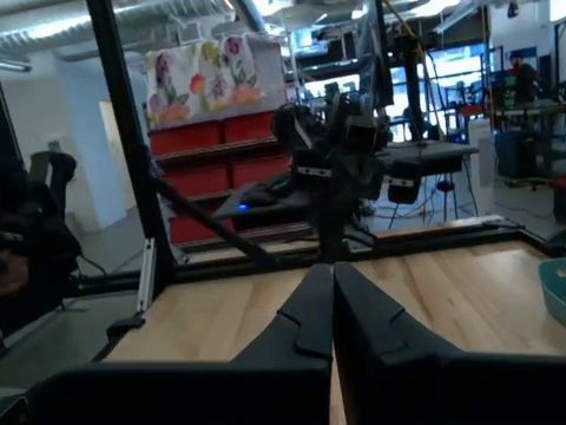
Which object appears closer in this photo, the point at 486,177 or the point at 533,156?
the point at 486,177

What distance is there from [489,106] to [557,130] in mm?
716

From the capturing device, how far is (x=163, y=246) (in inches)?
30.92

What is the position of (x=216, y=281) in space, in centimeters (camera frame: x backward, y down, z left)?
(-78.4, 14.1, 13.5)

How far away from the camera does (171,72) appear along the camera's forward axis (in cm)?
250.2

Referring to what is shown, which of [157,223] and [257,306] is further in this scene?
[157,223]

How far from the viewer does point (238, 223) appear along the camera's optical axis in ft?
3.62

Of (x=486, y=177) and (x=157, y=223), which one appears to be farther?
(x=486, y=177)

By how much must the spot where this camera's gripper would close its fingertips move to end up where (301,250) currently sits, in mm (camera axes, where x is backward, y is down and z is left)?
(-711, 63, -28)

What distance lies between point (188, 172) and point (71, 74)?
2.91m

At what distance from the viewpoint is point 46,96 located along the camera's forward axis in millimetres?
4285

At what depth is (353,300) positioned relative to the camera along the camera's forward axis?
0.265 feet

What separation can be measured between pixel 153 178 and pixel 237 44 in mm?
2018

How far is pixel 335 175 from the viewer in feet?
1.79

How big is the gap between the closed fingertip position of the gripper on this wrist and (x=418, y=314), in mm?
479

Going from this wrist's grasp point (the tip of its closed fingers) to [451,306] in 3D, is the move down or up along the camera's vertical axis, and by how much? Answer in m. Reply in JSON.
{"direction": "down", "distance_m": 0.114}

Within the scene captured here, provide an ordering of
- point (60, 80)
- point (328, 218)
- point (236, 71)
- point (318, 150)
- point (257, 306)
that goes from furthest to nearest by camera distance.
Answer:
point (60, 80)
point (236, 71)
point (328, 218)
point (257, 306)
point (318, 150)

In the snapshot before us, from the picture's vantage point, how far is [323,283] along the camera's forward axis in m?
0.09

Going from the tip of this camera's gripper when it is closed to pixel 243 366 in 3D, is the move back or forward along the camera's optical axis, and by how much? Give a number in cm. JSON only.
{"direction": "back", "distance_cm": 7.2}

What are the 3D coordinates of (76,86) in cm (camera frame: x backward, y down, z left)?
(-453.4, -148.1, 244.3)

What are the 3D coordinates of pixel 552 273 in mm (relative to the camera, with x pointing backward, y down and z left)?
(-498, 80, -355)

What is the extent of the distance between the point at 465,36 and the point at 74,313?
15.695ft

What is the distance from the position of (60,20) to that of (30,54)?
0.57 meters

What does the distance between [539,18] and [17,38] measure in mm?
5552

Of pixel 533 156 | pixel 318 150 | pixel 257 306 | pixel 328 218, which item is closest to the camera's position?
pixel 318 150

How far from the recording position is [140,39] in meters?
4.35

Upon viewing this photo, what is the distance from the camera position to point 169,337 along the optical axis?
593mm
